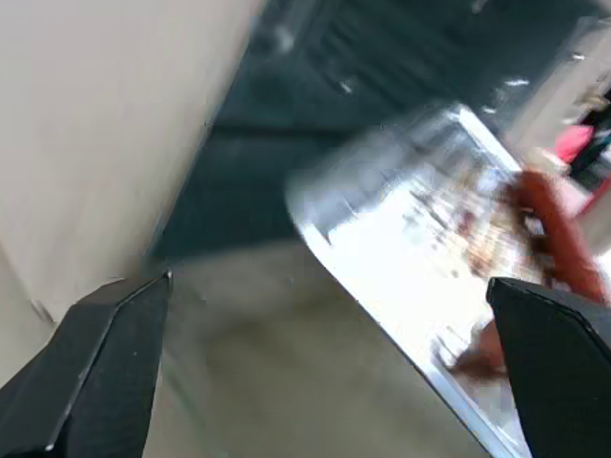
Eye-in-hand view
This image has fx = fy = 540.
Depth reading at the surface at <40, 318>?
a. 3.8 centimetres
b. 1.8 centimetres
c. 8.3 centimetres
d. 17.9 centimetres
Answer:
d. 17.9 centimetres
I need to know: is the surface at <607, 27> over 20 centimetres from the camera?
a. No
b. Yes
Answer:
b. Yes
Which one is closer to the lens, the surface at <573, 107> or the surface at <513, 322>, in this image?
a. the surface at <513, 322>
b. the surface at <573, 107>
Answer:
a. the surface at <513, 322>
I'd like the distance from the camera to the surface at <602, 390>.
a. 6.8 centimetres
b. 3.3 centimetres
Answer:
a. 6.8 centimetres
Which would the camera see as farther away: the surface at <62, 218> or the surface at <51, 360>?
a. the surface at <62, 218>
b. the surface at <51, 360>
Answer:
a. the surface at <62, 218>
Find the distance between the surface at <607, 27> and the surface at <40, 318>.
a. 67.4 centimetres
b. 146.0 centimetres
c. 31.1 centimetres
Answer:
c. 31.1 centimetres
